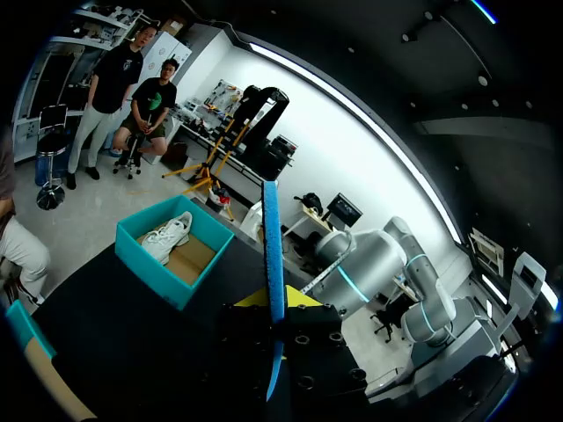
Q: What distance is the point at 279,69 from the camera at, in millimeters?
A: 2500 millimeters
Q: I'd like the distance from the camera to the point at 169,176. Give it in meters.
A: 2.441 meters
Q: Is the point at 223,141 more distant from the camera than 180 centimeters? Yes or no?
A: yes
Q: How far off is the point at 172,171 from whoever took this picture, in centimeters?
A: 245.2 centimeters
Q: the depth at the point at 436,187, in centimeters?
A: 243.9 centimeters
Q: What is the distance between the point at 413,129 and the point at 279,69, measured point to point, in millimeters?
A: 2469 millimeters
